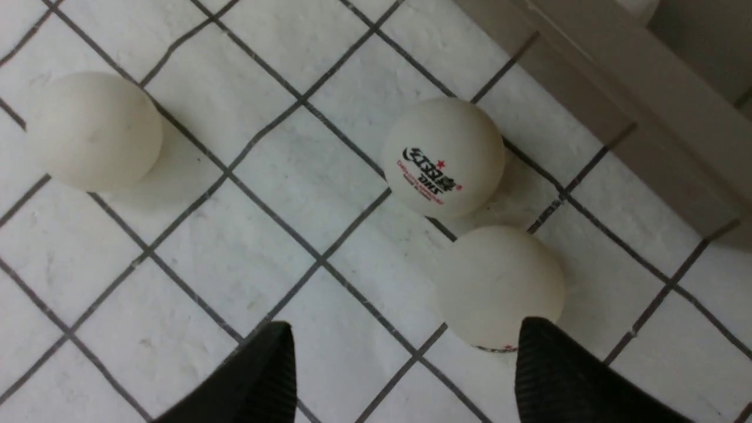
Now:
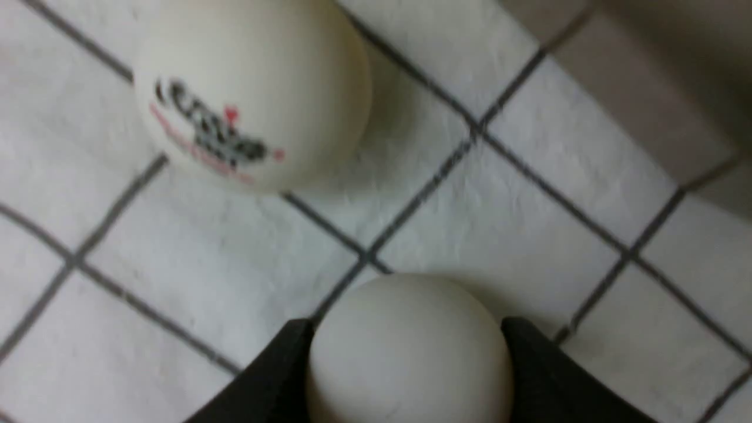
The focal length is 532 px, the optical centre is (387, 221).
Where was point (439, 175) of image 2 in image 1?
[540, 220]
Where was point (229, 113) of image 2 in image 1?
[440, 164]
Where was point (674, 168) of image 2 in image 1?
[698, 225]
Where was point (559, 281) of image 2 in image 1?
[621, 296]
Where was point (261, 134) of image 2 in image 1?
[453, 177]
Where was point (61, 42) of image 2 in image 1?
[330, 137]
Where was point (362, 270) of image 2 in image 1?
hidden
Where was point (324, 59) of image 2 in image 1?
[485, 142]
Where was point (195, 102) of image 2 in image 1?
[423, 159]
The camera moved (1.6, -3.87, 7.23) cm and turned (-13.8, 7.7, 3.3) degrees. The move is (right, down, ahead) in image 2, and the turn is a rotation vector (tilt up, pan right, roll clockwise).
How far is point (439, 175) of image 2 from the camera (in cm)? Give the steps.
Same point in image 1: (540, 220)
Lens distortion: small
Without the rotation = (540, 220) rotated by (13.8, -7.7, -3.3) degrees = (464, 84)
Parallax in y = 84 - 175 = -91 px
Pixels from centre = 84 - 221 = -137 px
Depth = (focal length * move down - pixels from centre * move ahead) / parallax = (532 * (-3.87) - (-137) * 7.23) / (-91) = (-2058.84 - (-990.51)) / (-91) = -1068.33 / (-91) = 11.7 cm
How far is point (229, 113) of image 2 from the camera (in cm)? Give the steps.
Same point in image 1: (440, 164)
Lens distortion: small
Without the rotation = (440, 164) rotated by (13.8, -7.7, -3.3) degrees = (362, 28)
Parallax in x = 362 - 229 = 133 px
Pixels from centre = 362 - 387 = -25 px
Depth = (focal length * move right - pixels from centre * move ahead) / parallax = (532 * 1.6 - (-25) * 7.23) / 133 = (851.2 - (-180.75)) / 133 = 1031.95 / 133 = 7.8 cm
